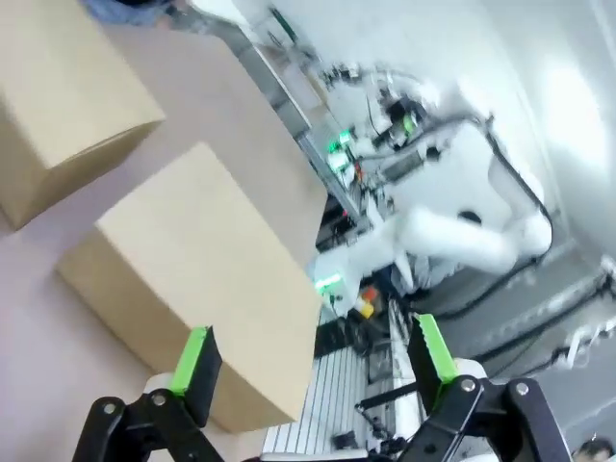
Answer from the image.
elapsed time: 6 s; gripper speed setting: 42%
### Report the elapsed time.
6 s

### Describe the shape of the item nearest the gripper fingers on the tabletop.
It is a rectangular block shape with flat faces and straight edges.

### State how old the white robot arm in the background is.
The photo can't show how old the white robot arm is.

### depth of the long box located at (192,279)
26.8 centimetres

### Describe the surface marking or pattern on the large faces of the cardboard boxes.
The large faces look plain, with no visible print or pattern.

